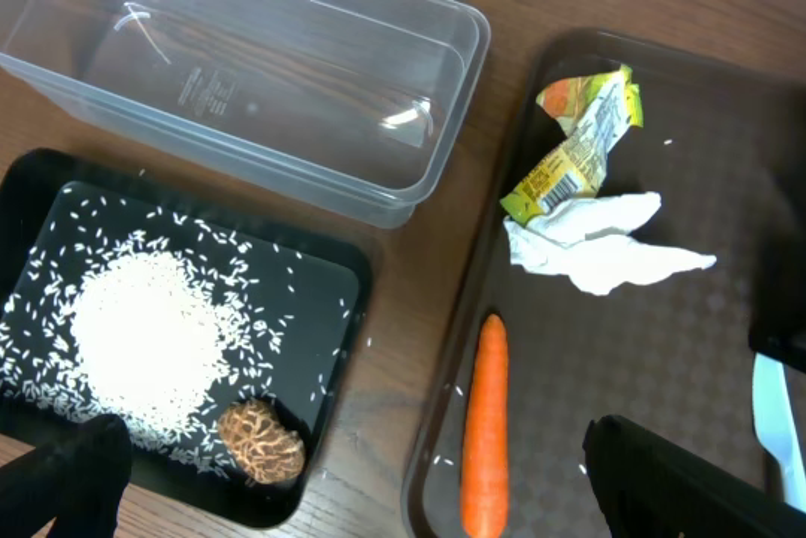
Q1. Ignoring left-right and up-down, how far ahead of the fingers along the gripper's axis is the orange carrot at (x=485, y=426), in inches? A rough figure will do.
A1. 7 in.

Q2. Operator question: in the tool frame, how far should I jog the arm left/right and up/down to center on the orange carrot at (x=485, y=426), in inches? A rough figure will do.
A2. 3 in to the right; 6 in down.

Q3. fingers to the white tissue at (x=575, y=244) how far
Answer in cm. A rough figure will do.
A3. 28 cm.

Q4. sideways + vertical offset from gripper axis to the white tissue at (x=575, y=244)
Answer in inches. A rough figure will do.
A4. 6 in to the right; 2 in down.

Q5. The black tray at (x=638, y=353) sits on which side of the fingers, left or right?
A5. Right.

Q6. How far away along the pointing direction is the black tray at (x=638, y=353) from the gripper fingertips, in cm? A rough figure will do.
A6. 21 cm.

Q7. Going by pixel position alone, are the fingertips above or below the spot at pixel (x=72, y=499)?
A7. Above.

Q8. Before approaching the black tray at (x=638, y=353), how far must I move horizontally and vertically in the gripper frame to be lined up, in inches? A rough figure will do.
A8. 8 in to the right; 5 in down.

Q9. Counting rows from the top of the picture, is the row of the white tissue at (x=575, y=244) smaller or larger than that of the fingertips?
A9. Smaller.

